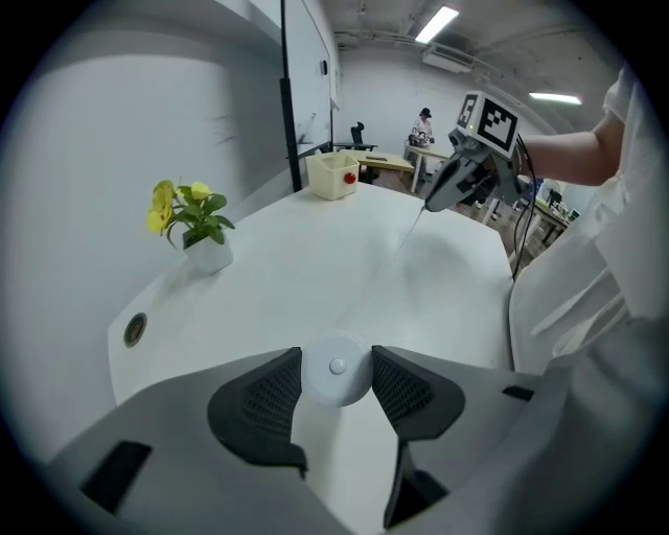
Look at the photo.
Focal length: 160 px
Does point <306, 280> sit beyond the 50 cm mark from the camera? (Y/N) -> N
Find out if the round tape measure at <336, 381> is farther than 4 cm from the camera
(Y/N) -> Y
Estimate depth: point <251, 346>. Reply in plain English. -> The camera is 16.1 cm from point <251, 346>.
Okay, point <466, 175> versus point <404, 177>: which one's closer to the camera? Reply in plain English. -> I'd say point <466, 175>.
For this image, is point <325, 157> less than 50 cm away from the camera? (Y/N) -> Y
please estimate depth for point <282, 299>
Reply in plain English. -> It's roughly 20.5 cm from the lens.
